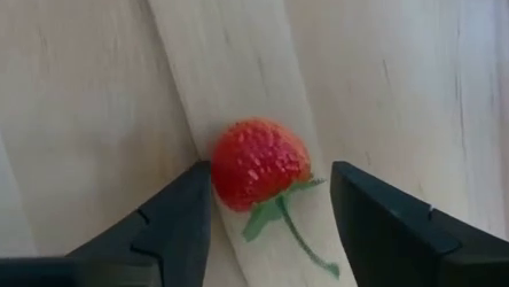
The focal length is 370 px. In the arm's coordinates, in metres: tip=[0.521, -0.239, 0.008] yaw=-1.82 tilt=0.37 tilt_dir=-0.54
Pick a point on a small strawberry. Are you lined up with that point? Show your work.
Small strawberry: pixel (261, 164)
Where the gripper would land: (282, 175)
Error right in the image ≈ -0.007 m
Error up in the image ≈ 0.004 m
Image right, in the arm's axes = (cos(yaw), sin(yaw)) = (cos(-1.82), sin(-1.82)) = (-0.247, -0.969)
Image up, in the arm's axes = (-sin(yaw), cos(yaw)) = (0.969, -0.247)
Move = error right × image right + error up × image up = -0.007 × (-0.247, -0.969) + 0.004 × (0.969, -0.247) = (0.006, 0.006) m
Target = tip + move = (0.521, -0.239) + (0.006, 0.006) = (0.527, -0.233) m
Distance to move = √(0.006² + 0.006²) = 0.008 m
Lined up (within 0.02 m)? 0.008 < 0.02, so yes
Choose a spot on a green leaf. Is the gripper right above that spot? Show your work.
Green leaf: pixel (266, 212)
Where the gripper would land: (282, 175)
Error right in the image ≈ -0.004 m
Error up in the image ≈ -0.011 m
Image right, in the arm's axes = (cos(yaw), sin(yaw)) = (cos(-1.82), sin(-1.82)) = (-0.247, -0.969)
Image up, in the arm's axes = (-sin(yaw), cos(yaw)) = (0.969, -0.247)
Move = error right × image right + error up × image up = -0.004 × (-0.247, -0.969) + (-0.011) × (0.969, -0.247) = (-0.010, 0.007) m
Target = tip + move = (0.521, -0.239) + (-0.010, 0.007) = (0.511, -0.232) m
Distance to move = √((-0.010)² + 0.007²) = 0.012 m
Lined up (within 0.02 m)? 0.012 < 0.02, so yes
